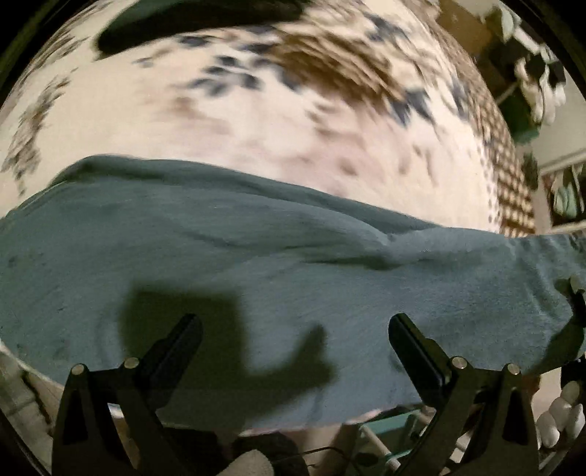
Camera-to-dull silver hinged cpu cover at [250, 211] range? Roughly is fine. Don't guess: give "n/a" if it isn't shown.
n/a
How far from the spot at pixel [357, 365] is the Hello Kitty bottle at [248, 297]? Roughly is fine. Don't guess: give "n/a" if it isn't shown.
n/a
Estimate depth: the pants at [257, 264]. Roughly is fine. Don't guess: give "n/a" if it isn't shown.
Around 16 centimetres.
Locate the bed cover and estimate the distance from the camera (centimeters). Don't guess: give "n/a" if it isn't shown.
[257, 121], 16 centimetres
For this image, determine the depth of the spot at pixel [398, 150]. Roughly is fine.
Looks like 20 centimetres.
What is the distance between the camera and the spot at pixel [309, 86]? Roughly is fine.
Estimated at 17 centimetres.
